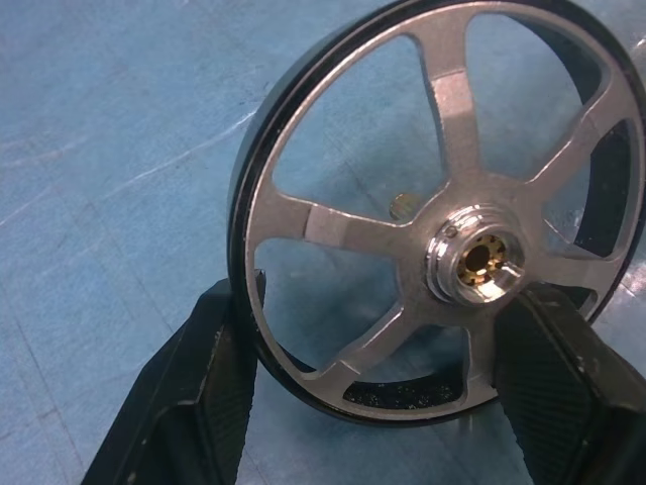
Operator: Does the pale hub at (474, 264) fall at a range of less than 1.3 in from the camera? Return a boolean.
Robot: false
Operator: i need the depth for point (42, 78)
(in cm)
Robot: about 15.6 cm
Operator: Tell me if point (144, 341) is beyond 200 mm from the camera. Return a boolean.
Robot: false
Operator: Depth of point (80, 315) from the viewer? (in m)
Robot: about 0.123 m
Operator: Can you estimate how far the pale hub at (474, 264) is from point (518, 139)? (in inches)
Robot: about 2.2 in
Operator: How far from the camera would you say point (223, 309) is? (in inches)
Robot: about 2.9 in
